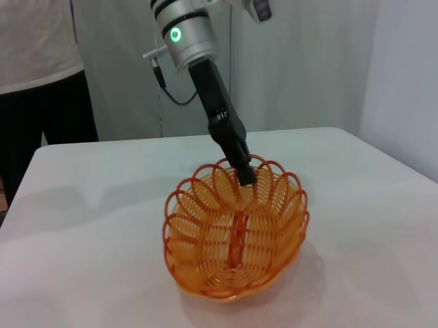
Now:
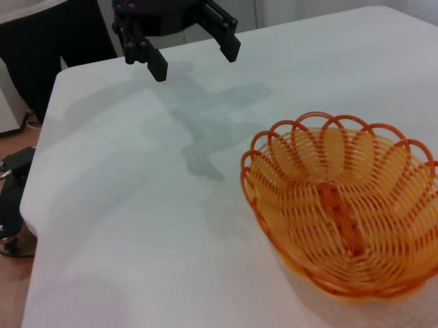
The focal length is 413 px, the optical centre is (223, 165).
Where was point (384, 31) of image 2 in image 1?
[338, 150]
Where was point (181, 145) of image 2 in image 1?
[146, 233]
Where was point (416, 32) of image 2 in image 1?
[366, 155]
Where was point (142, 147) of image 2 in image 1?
[109, 230]
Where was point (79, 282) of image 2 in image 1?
out of view
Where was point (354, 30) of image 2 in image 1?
[313, 146]
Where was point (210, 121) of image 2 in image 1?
hidden
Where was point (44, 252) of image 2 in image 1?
out of view
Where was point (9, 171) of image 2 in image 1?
out of view
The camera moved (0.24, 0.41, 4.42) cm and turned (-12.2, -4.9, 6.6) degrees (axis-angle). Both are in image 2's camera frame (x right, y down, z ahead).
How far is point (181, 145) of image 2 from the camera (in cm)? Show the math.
Same point in image 1: (146, 233)
Lens distortion: small
With the camera's turn undone = (146, 233) rotated by (12.2, 4.9, -6.6) degrees = (186, 150)
Disparity in x = 186 - 181 = 5 px, too small to triangulate
Depth ≈ 46.8 cm
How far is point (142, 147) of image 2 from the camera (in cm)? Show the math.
Same point in image 1: (109, 230)
Lens distortion: small
With the camera's turn undone = (109, 230) rotated by (12.2, 4.9, -6.6) degrees = (150, 152)
Disparity in x = 150 - 142 = 8 px, too small to triangulate
Depth ≈ 47.4 cm
